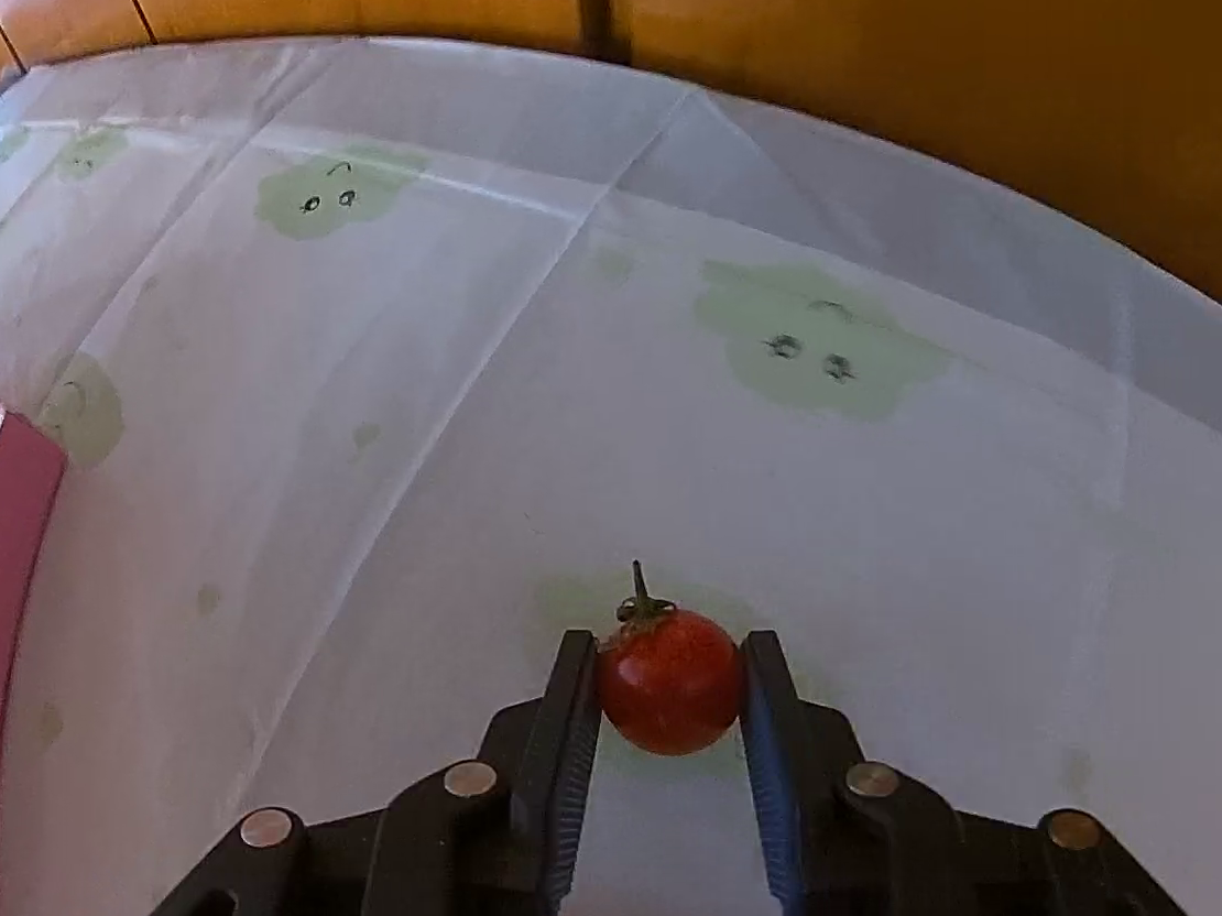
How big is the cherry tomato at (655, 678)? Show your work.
Real size ~ 2.4 cm
Edge pixels: (616, 729), (705, 616)
Size in pixels = sqrt((705 - 616)**2 + (729 - 616)**2) = 144 px
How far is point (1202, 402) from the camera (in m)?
0.164
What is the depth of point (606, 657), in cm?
10.7
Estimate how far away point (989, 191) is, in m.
0.198
